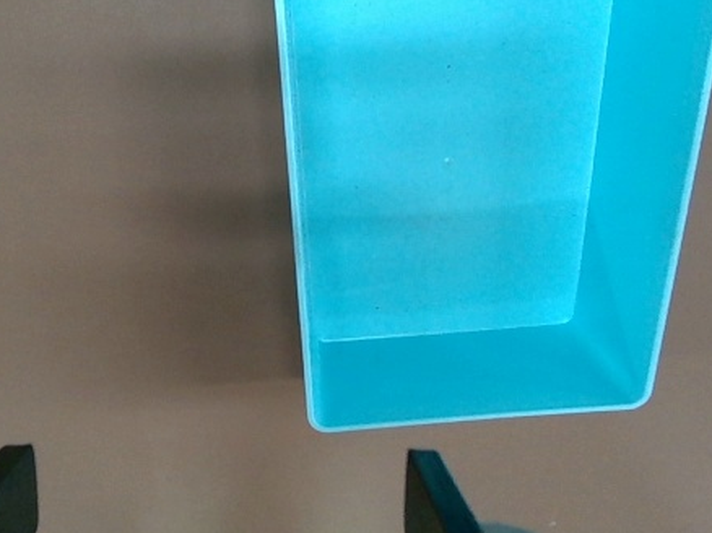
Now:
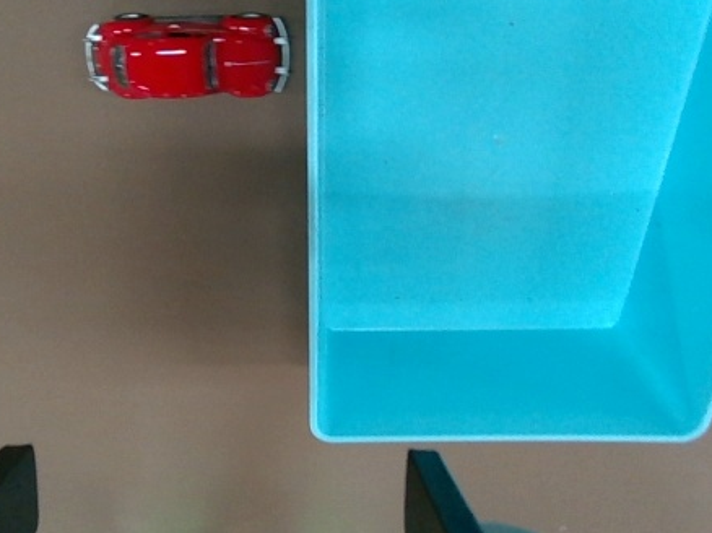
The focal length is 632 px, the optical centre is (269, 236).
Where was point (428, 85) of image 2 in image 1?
[386, 121]
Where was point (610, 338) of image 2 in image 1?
[567, 331]
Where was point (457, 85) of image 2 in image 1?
[410, 120]
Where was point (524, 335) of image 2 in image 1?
[492, 335]
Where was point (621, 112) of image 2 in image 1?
[548, 134]
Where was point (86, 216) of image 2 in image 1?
[102, 253]
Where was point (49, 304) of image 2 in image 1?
[69, 336]
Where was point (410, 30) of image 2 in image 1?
[367, 77]
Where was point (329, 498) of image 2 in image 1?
[332, 508]
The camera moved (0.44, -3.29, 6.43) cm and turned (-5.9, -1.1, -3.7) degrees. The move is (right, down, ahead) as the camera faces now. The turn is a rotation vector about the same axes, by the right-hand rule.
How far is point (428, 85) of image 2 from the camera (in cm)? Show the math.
Same point in image 1: (386, 121)
Lens distortion: small
Corrected for the turn = (386, 121) rotated by (5.9, 1.1, 3.7) degrees = (411, 60)
Parallax in y = 60 - 85 = -25 px
Pixels from centre = 60 - 236 = -176 px
Depth = (focal length * move down - pixels from centre * move ahead) / parallax = (632 * (-3.29) - (-176) * 6.43) / (-25) = (-2079.28 - (-1131.68)) / (-25) = -947.6 / (-25) = 37.9 cm
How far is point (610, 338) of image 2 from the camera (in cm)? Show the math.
Same point in image 1: (567, 331)
Lens distortion: small
Corrected for the turn = (567, 331) rotated by (5.9, 1.1, 3.7) degrees = (574, 285)
Parallax in y = 285 - 338 = -53 px
Pixels from centre = 285 - 236 = 49 px
Depth = (focal length * move down - pixels from centre * move ahead) / parallax = (632 * (-3.29) - 49 * 6.43) / (-53) = (-2079.28 - 315.07) / (-53) = -2394.35 / (-53) = 45.2 cm
